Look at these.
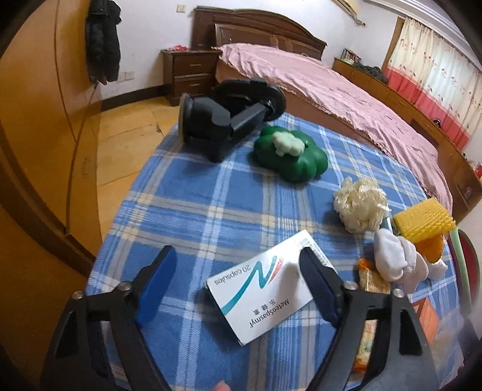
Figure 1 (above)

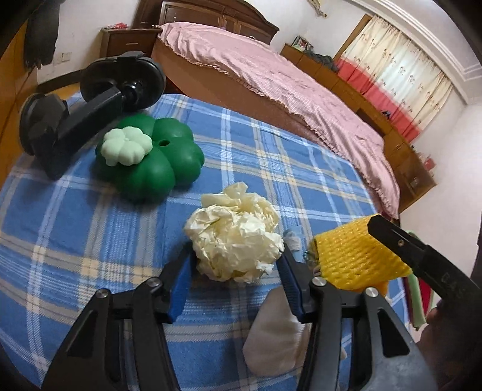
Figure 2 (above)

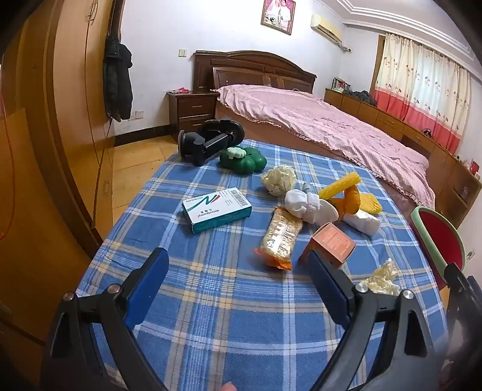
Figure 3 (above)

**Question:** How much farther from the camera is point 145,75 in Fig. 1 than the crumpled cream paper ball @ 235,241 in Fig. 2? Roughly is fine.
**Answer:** 119 centimeters

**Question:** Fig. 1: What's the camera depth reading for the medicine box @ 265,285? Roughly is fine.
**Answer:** 11 centimeters

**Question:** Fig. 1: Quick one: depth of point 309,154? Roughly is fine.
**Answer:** 20 centimeters

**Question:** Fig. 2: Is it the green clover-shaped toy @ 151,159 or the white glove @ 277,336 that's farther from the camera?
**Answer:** the green clover-shaped toy

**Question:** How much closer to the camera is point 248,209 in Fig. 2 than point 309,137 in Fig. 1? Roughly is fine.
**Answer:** 11 centimeters

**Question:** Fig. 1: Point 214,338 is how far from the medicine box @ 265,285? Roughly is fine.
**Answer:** 5 centimeters

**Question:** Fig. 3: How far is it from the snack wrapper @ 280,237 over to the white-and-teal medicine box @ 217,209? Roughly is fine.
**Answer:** 9 centimeters

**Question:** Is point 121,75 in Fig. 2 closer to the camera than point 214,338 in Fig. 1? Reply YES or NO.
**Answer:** NO

